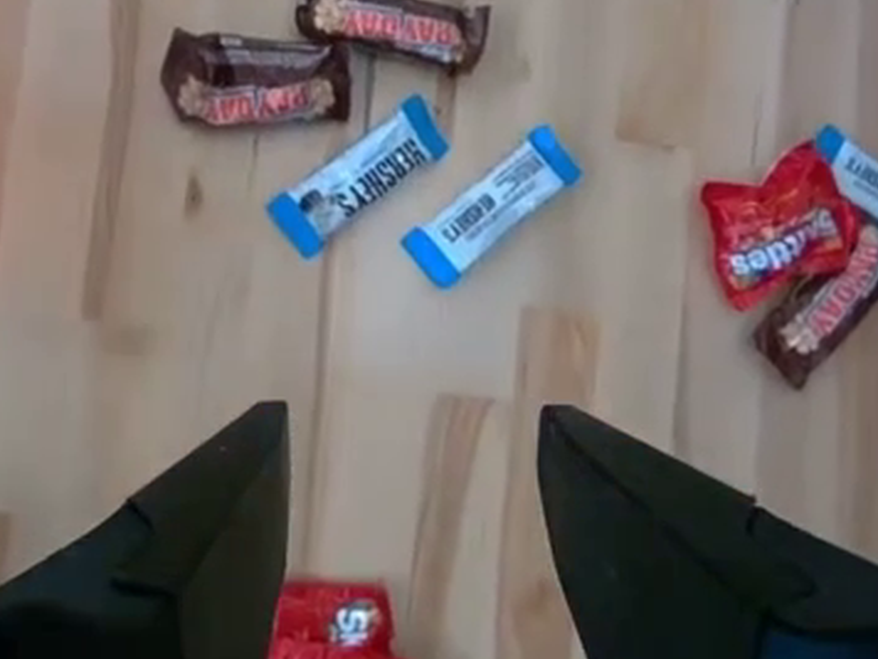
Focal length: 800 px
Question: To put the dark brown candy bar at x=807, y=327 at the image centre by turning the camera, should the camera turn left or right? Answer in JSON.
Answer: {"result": "right"}

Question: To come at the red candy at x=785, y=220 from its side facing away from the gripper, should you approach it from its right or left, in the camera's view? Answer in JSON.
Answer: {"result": "right"}

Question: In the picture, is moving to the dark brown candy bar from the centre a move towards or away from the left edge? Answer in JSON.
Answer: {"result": "away from"}

